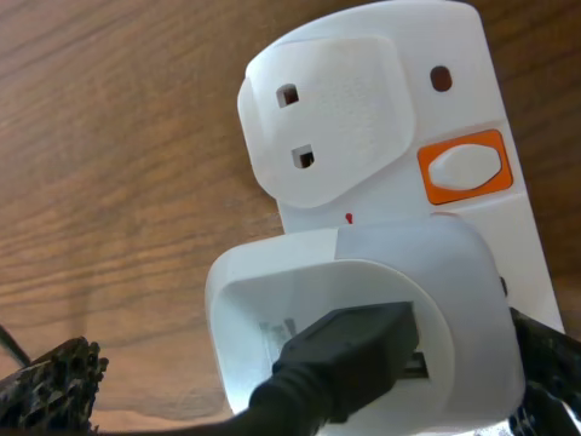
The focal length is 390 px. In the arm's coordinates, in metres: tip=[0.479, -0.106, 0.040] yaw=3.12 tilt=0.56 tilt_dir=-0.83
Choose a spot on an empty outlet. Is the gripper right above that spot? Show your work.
Empty outlet: at (331, 109)
Going straight down, the gripper lands at: (276, 360)
Gap right in the image ≈ 0.008 m
Gap up in the image ≈ 0.064 m
Image right, in the arm's axes = (cos(yaw), sin(yaw)) = (cos(3.12), sin(3.12)) = (-1.000, 0.022)
Image up, in the arm's axes = (-sin(yaw), cos(yaw)) = (-0.022, -1.000)
Move = gap right × image right + gap up × image up = 0.008 × (-1.000, 0.022) + 0.064 × (-0.022, -1.000) = (-0.009, -0.064) m
Target = tip + move = (0.479, -0.106) + (-0.009, -0.064) = (0.470, -0.170) m
Length of the move = √((-0.009)² + (-0.064)²) = 0.065 m
Lined up (within 0.02 m)? 0.065 ≥ 0.02, so no
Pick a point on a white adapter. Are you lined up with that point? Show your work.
White adapter: at (402, 273)
Going straight down, the gripper lands at: (276, 360)
Gap right in the image ≈ 0.029 m
Gap up in the image ≈ 0.025 m
Image right, in the arm's axes = (cos(yaw), sin(yaw)) = (cos(3.12), sin(3.12)) = (-1.000, 0.022)
Image up, in the arm's axes = (-sin(yaw), cos(yaw)) = (-0.022, -1.000)
Move = gap right × image right + gap up × image up = 0.029 × (-1.000, 0.022) + 0.025 × (-0.022, -1.000) = (-0.030, -0.024) m
Target = tip + move = (0.479, -0.106) + (-0.030, -0.024) = (0.449, -0.130) m
Length of the move = √((-0.030)² + (-0.024)²) = 0.038 m
Lined up (within 0.02 m)? 0.038 ≥ 0.02, so no
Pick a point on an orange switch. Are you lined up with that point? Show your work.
Orange switch: at (464, 170)
Going straight down, the gripper lands at: (276, 360)
Gap right in the image ≈ 0.041 m
Gap up in the image ≈ 0.047 m
Image right, in the arm's axes = (cos(yaw), sin(yaw)) = (cos(3.12), sin(3.12)) = (-1.000, 0.022)
Image up, in the arm's axes = (-sin(yaw), cos(yaw)) = (-0.022, -1.000)
Move = gap right × image right + gap up × image up = 0.041 × (-1.000, 0.022) + 0.047 × (-0.022, -1.000) = (-0.042, -0.046) m
Target = tip + move = (0.479, -0.106) + (-0.042, -0.046) = (0.437, -0.152) m
Length of the move = √((-0.042)² + (-0.046)²) = 0.062 m
Lined up (within 0.02 m)? 0.062 ≥ 0.02, so no
